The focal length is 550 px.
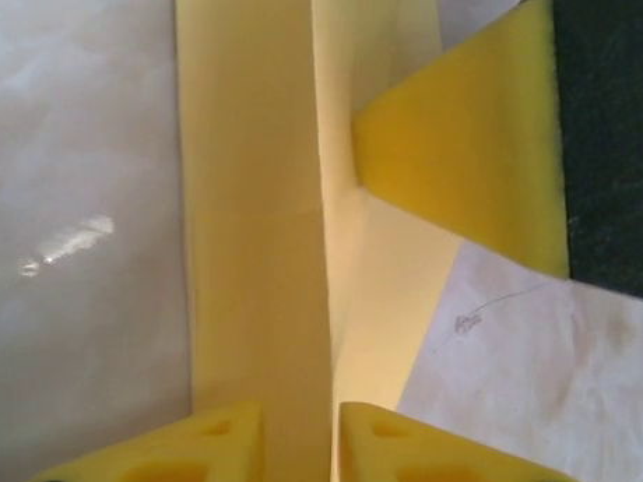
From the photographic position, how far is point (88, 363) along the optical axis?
0.284ft

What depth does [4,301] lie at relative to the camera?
7.9 centimetres

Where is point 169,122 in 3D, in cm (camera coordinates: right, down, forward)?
(-2.8, -2.2, 10.1)

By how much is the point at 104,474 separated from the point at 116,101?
0.199 feet

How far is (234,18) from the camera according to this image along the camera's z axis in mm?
105

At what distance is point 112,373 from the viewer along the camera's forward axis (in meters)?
0.089

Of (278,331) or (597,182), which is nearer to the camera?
(597,182)

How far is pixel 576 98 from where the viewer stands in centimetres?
6.2

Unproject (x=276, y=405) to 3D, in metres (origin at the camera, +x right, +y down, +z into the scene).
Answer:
(-0.008, 0.029, 0.098)

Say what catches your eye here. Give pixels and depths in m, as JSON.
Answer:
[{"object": "paper", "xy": [252, 166], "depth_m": 0.104}]

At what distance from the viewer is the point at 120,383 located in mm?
90

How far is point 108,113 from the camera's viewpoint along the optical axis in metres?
0.093

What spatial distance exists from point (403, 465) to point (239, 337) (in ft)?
0.128

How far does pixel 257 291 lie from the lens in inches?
3.96

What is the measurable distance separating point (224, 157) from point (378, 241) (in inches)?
1.80

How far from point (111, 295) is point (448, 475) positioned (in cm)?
5.8

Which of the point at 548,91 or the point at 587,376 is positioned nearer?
the point at 548,91

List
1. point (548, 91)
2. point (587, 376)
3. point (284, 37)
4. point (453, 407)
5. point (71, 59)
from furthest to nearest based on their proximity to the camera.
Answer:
point (587, 376) → point (453, 407) → point (284, 37) → point (71, 59) → point (548, 91)
